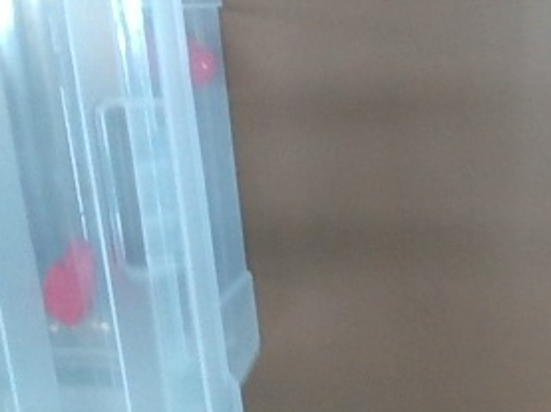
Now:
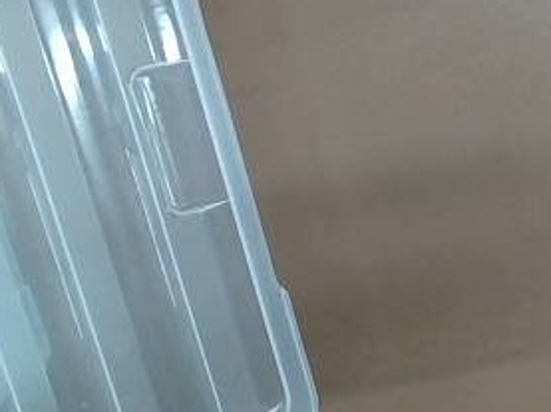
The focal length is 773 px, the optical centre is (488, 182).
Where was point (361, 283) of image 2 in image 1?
out of view
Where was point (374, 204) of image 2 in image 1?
out of view
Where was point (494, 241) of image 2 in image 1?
out of view
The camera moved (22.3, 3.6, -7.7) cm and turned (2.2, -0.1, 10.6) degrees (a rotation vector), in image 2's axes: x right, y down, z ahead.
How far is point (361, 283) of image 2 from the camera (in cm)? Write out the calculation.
In image 1: out of view, so can't triangulate
Estimated depth ≈ 63.3 cm
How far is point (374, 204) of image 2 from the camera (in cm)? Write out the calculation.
In image 1: out of view, so can't triangulate
Estimated depth ≈ 62.2 cm
